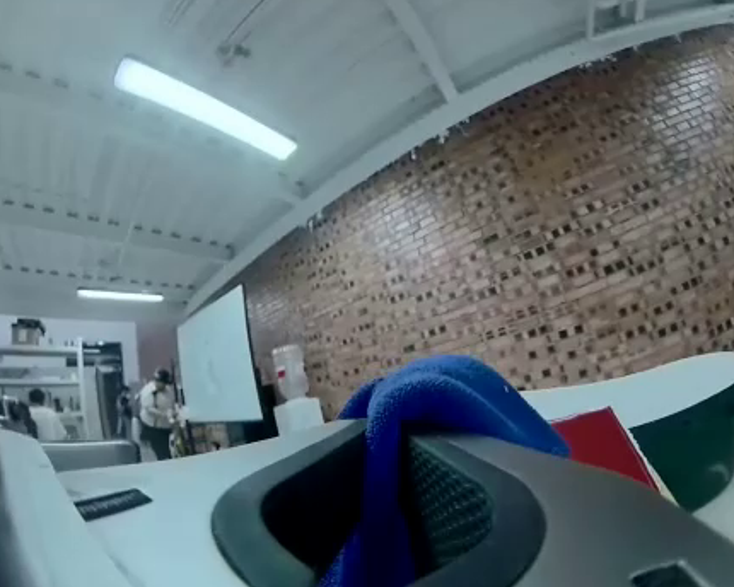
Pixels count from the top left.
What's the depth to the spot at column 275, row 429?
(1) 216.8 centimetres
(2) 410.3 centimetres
(1) 216.8 centimetres
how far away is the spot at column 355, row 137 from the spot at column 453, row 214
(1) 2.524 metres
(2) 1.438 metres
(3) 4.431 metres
(2) 1.438 metres
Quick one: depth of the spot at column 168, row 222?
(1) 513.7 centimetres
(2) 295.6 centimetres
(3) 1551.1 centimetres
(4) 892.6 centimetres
(2) 295.6 centimetres
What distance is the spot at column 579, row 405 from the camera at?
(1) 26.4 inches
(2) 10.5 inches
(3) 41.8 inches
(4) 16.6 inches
(3) 41.8 inches
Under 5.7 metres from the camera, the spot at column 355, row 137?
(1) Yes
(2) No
(1) Yes
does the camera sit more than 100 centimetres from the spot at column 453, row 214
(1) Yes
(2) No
(1) Yes
